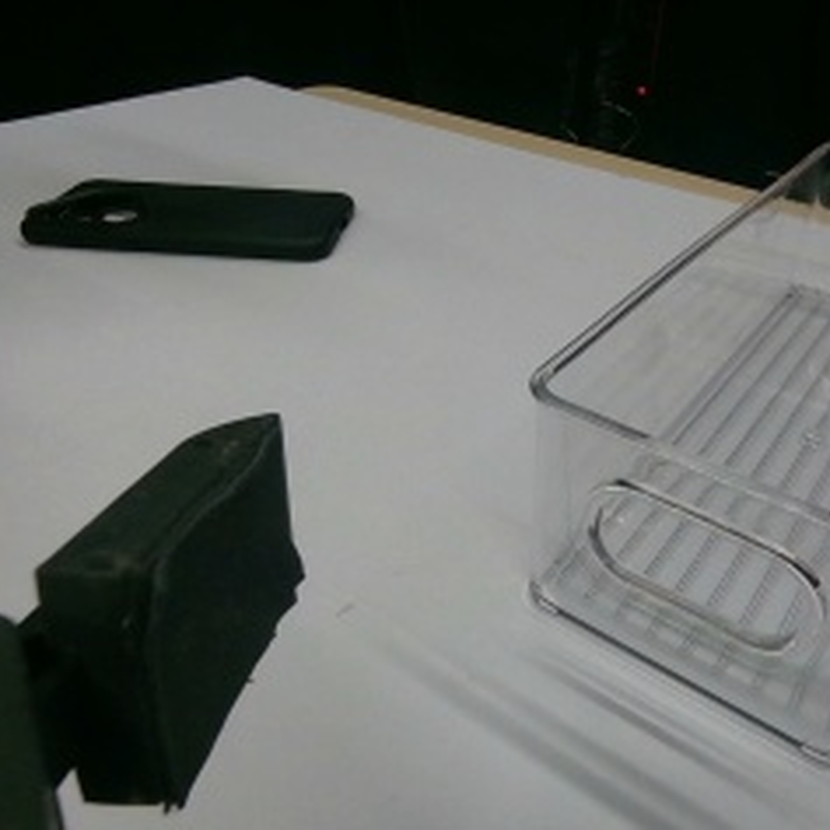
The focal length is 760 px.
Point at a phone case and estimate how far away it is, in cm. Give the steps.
Location: (117, 215)
Edges: (30, 210), (341, 228)
Span in the image = √((341 - 30)² + (228 - 210)²) = 312 px
Real span ≈ 16.6 cm
Distance from the camera = focal length · real span / span in the image = 760 · 16.6 / 312 = 40.4 cm
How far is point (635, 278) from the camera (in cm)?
39.3
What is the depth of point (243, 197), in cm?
43.3
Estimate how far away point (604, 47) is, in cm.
194.3
